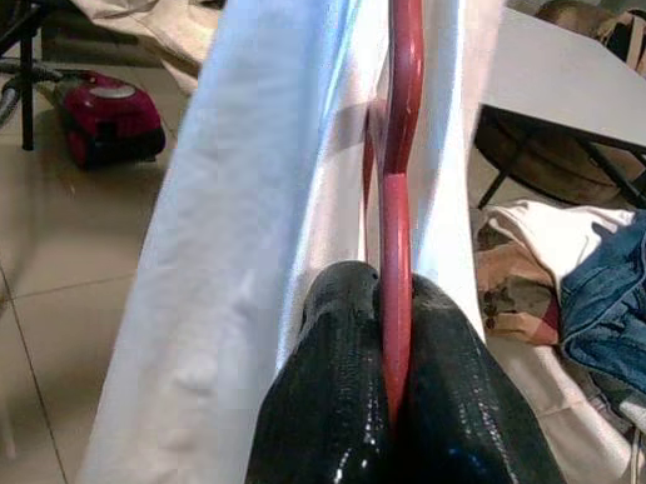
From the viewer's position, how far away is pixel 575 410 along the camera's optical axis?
432mm

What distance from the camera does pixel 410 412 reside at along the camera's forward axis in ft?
0.205

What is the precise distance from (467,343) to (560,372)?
43.9 centimetres

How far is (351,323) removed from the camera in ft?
0.229

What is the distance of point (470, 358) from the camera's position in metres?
0.064

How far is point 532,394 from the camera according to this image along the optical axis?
18.60 inches

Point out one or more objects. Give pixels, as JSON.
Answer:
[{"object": "table", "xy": [587, 86]}, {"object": "red vacuum", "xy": [113, 125]}]

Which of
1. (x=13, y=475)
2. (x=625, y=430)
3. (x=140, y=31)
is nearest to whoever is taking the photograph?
(x=625, y=430)

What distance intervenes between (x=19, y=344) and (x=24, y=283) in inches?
6.37

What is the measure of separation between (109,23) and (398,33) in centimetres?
63.5

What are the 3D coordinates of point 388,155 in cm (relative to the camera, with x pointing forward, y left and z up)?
(8.0, -1.0, 1.4)

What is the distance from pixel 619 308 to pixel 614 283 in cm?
2.3

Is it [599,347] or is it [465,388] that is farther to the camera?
[599,347]

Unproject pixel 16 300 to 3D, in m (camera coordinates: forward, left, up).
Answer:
(1.096, 0.655, -0.126)

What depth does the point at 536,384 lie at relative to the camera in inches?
18.35

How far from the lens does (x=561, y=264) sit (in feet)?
1.605

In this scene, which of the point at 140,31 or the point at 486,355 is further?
the point at 140,31

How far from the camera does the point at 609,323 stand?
0.453 meters
